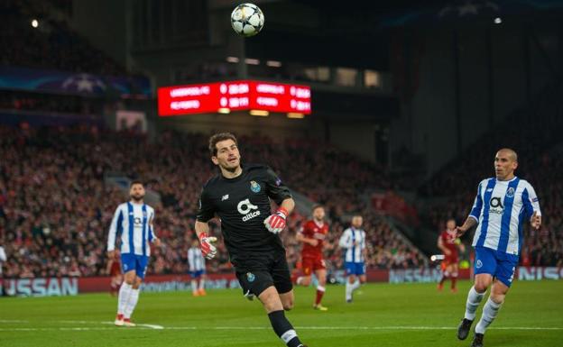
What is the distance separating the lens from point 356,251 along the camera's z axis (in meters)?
29.1

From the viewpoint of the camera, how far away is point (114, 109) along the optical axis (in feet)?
183

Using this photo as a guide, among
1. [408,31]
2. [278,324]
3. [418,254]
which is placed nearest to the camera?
[278,324]

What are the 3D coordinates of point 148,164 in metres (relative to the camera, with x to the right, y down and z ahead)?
(-6.34, -0.43, 51.47)

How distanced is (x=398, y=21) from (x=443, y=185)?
9.63 m

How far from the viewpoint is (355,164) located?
202ft

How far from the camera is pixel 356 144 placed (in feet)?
214

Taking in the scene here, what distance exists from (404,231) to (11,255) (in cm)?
2545

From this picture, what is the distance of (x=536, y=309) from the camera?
22.5 m

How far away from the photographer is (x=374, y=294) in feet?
111

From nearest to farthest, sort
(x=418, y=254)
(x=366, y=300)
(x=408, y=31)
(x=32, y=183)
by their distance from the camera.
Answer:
1. (x=366, y=300)
2. (x=32, y=183)
3. (x=418, y=254)
4. (x=408, y=31)

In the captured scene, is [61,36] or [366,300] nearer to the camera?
[366,300]

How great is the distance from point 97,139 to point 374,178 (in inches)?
671

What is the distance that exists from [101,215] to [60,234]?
2.77 meters

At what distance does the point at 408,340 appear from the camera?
614 inches

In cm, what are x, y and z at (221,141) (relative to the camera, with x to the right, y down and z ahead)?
(-68, -36, 1221)

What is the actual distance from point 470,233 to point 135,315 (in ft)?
112

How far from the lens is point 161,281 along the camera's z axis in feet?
138

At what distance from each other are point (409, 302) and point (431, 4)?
31.6m

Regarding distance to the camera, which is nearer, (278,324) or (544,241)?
(278,324)

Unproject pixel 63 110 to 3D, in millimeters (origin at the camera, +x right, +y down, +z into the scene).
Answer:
(-10814, -3134, 53625)

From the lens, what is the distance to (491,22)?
184 ft
